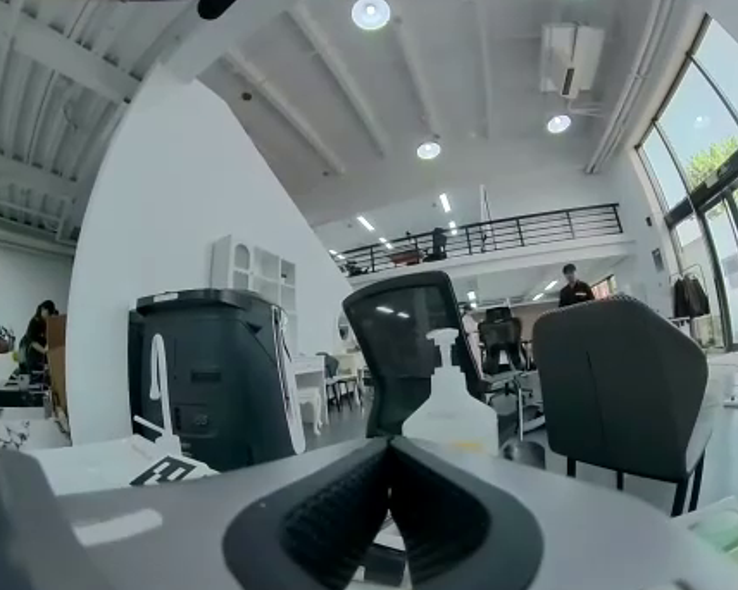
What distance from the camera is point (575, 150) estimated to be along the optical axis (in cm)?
492.6

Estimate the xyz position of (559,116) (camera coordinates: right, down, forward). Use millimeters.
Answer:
(3828, -3763, 3981)

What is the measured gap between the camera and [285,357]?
1.242 metres

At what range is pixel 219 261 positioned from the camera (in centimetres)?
226.5

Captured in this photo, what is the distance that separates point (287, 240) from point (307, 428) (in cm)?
232.3

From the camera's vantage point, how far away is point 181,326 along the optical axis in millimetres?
885

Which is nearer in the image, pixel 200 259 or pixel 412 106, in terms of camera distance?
pixel 200 259

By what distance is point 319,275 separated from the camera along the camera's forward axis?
3.970 metres

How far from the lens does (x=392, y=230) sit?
23.681 ft

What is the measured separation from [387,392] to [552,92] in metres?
6.613

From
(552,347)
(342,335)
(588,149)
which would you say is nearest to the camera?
(552,347)

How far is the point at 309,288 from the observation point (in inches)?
142.98

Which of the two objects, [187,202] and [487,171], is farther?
[487,171]

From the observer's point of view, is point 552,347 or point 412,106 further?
point 412,106

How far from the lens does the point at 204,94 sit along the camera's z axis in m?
2.229

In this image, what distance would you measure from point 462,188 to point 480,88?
7.727ft

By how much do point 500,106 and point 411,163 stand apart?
251.9 cm

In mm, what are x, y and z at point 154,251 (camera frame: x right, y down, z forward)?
(-1659, -352, 1712)

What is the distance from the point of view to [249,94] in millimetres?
4352

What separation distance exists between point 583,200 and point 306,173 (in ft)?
23.530

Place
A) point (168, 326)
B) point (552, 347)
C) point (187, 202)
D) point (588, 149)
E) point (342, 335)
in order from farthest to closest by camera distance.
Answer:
point (588, 149)
point (342, 335)
point (187, 202)
point (168, 326)
point (552, 347)

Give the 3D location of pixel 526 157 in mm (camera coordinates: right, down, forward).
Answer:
(3831, -3459, 5382)

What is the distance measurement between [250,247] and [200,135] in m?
1.291
